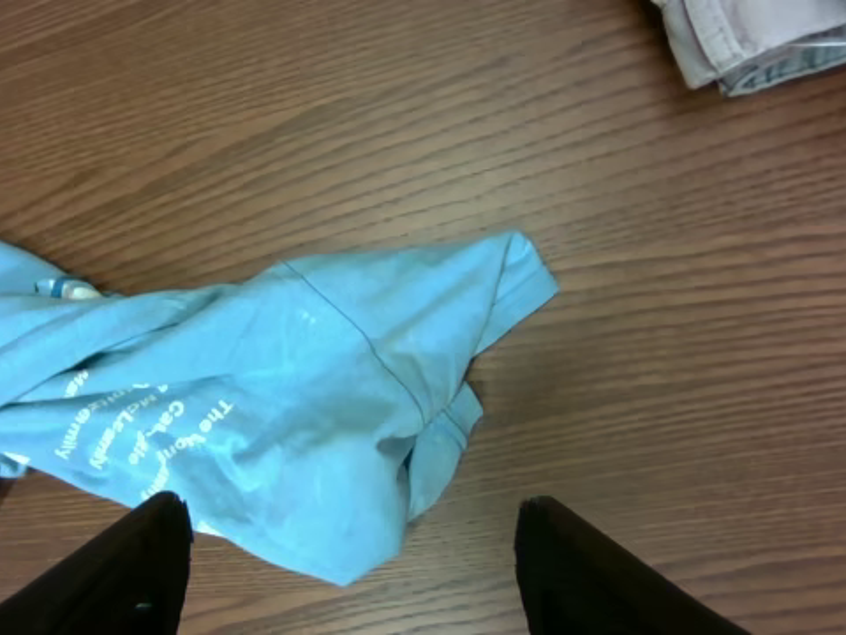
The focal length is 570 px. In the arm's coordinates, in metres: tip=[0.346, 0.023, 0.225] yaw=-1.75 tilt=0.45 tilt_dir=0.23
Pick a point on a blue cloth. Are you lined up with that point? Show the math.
Blue cloth: pixel (263, 395)
Spot straight below the gripper: (429, 373)
Offset right in the image ~ -0.092 m
Offset up in the image ~ -0.016 m
Image right, in the arm's axes = (cos(yaw), sin(yaw)) = (cos(-1.75), sin(-1.75)) = (-0.178, -0.984)
Image up, in the arm's axes = (-sin(yaw), cos(yaw)) = (0.984, -0.178)
Move = offset right * image right + offset up * image up = -0.092 * (-0.178, -0.984) + (-0.016) * (0.984, -0.178) = (0.001, 0.093) m
Goal = tip + move = (0.346, 0.023) + (0.001, 0.093) = (0.347, 0.116) m
Length of the move = sqrt(0.001**2 + 0.093**2) = 0.093 m
Lined up (within 0.02 m)? 0.093 >= 0.02, so no
